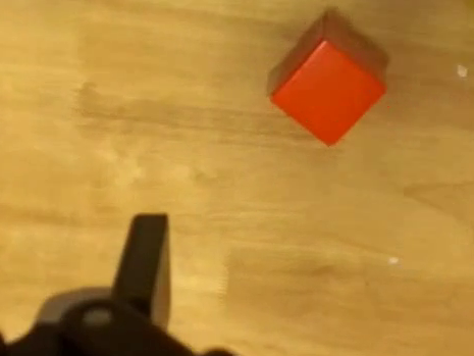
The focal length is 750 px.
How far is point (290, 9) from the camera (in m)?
0.33
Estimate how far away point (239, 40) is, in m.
0.34
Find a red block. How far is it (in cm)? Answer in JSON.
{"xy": [328, 88], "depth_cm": 31.4}
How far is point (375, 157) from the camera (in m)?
0.36
